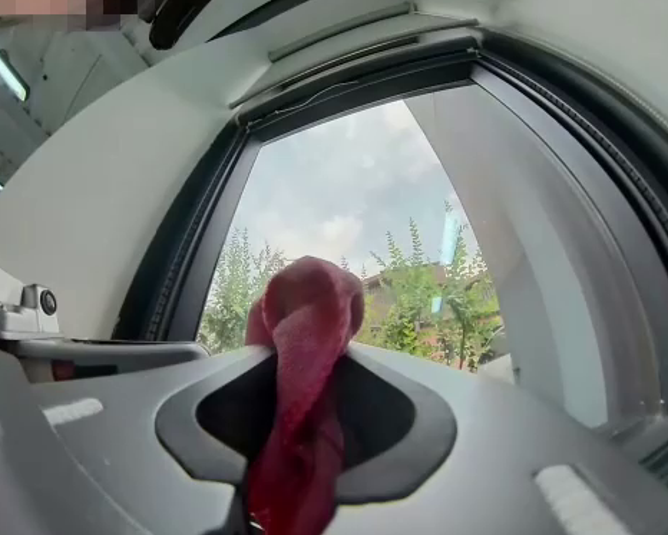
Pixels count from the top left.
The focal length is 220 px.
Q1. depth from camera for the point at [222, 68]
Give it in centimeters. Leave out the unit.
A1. 46.8

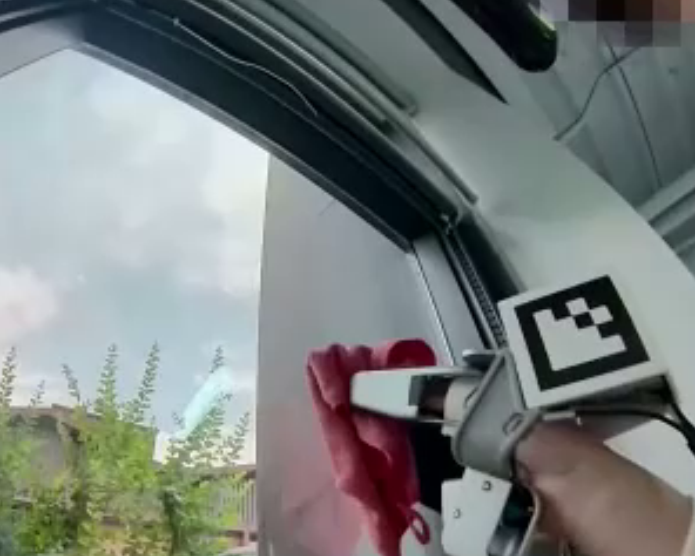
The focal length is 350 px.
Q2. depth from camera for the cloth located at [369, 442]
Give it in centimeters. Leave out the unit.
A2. 22.1

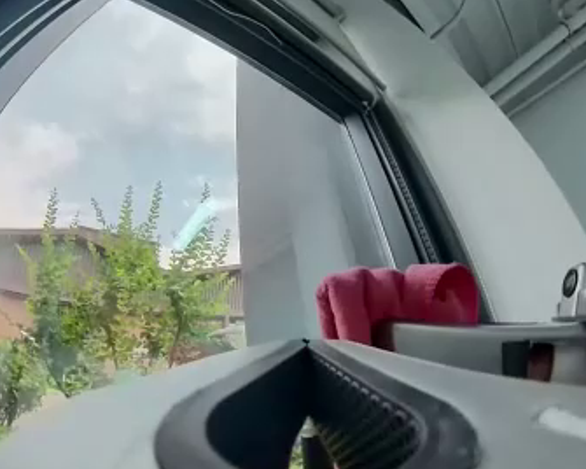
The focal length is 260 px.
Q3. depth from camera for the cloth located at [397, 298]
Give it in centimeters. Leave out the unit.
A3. 14.8

